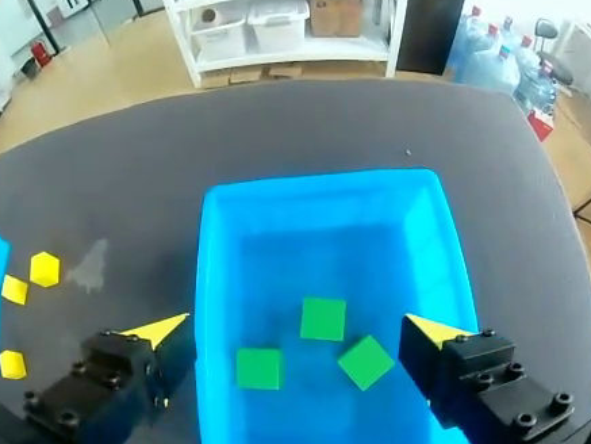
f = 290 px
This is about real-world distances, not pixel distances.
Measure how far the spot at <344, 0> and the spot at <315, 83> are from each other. ~48.5 inches
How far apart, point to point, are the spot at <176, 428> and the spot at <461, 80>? ~66.3 inches
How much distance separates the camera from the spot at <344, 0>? ~43.9 inches
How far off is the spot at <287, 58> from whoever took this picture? ~51.7 inches
